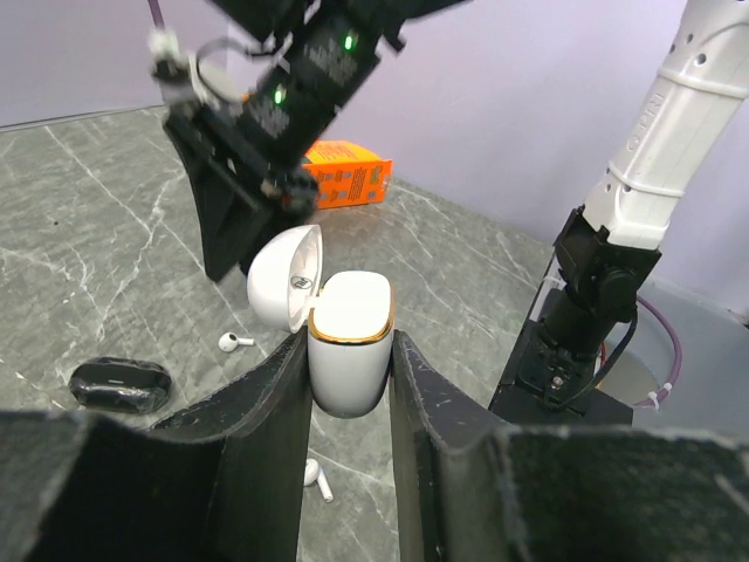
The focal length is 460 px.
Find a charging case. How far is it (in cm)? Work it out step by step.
Position in the image: (349, 315)
Endpoints: (279, 234), (384, 388)
Span in pixels = √((384 − 279)² + (388 − 234)²) = 186 px
True span ≈ 5.3 cm
Distance from the camera = focal length × true span / span in pixels = 460 × 5.3 / 186 = 13.1 cm
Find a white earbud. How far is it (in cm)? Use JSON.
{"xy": [318, 473], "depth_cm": 32.0}
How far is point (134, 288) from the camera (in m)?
0.432
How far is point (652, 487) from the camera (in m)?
0.031
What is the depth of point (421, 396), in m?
0.091
